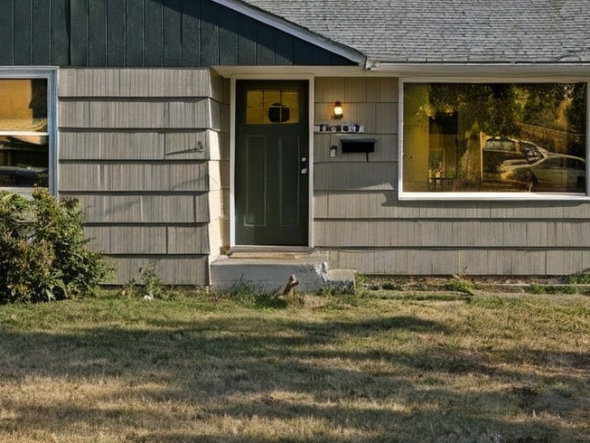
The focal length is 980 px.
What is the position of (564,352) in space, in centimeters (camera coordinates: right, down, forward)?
(221, 107, 802)

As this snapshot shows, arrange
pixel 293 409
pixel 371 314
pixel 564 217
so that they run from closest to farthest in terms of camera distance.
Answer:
pixel 293 409 < pixel 371 314 < pixel 564 217

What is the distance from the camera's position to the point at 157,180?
1094 centimetres

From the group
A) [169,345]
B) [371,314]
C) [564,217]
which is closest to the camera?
[169,345]

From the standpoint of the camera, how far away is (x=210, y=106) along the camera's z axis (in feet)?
35.6

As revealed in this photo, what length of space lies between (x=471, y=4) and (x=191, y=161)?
4737 millimetres

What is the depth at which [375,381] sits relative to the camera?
6.97 m

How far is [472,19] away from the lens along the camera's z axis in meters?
12.6

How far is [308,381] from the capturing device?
6.99 m

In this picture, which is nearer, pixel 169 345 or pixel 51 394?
pixel 51 394

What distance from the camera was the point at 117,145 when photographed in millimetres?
10976

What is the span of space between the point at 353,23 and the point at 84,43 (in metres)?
3.56

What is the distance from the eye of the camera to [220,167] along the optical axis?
11.6 meters

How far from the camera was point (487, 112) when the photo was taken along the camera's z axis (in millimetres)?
11665

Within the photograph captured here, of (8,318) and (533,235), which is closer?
(8,318)

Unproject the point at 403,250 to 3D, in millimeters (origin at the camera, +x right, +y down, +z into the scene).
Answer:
(1289, 347, 11648)

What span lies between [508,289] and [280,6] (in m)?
4.95

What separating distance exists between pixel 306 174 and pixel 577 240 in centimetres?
332

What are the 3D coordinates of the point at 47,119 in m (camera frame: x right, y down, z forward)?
(-2.76, -1.14, 11.06)

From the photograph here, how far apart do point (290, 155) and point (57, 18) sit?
3.13m

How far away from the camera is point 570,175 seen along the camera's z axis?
38.3 feet

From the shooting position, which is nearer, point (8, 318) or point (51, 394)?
point (51, 394)

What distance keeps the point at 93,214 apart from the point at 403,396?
18.0 ft
